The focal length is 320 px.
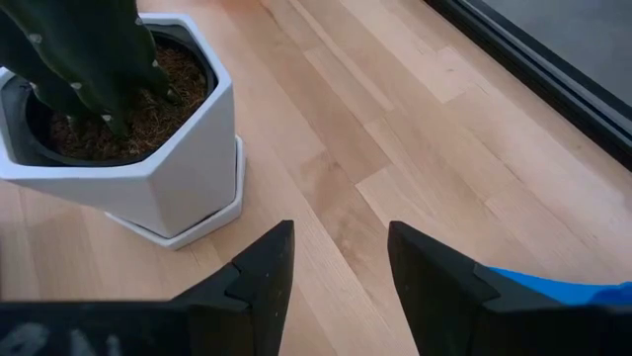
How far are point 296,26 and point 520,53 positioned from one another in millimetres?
273

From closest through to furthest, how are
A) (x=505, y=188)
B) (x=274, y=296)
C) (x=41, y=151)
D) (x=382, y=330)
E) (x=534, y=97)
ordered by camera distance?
(x=274, y=296), (x=41, y=151), (x=382, y=330), (x=505, y=188), (x=534, y=97)

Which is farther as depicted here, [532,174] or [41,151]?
[532,174]

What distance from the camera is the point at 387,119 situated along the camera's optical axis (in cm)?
34.7

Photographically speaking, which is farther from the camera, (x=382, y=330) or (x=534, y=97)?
(x=534, y=97)

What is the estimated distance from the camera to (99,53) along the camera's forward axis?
0.495ft

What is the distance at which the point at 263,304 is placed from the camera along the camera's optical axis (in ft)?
0.21

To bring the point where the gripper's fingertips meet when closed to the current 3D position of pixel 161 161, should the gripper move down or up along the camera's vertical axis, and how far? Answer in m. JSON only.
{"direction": "up", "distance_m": 0.026}

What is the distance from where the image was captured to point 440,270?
71mm

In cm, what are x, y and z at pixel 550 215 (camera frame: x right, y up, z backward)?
(22.1, -3.6, -29.7)

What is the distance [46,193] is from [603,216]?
0.44m

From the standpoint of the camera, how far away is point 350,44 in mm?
400

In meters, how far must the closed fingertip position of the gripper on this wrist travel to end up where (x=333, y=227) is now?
0.18

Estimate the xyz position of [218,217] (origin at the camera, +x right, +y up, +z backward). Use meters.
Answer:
(-0.083, -0.035, -0.275)

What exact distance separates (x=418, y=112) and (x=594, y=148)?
0.18 m

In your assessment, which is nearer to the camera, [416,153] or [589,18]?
[416,153]

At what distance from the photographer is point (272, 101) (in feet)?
1.18

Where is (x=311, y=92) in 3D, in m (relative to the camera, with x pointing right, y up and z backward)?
(-0.004, 0.096, -0.365)

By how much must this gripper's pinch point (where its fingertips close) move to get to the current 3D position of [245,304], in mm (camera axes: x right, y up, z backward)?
(-23, -4, 54)

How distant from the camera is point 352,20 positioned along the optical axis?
42.0cm

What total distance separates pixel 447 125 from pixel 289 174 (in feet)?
0.59

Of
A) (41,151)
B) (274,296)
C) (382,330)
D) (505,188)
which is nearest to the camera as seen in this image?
(274,296)

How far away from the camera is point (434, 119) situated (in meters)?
0.35

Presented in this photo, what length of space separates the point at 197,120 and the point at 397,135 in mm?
220

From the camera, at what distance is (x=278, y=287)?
0.08 metres

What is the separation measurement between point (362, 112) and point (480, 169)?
0.13m

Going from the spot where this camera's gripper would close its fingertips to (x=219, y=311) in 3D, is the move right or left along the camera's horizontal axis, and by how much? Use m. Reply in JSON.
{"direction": "left", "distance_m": 0.023}
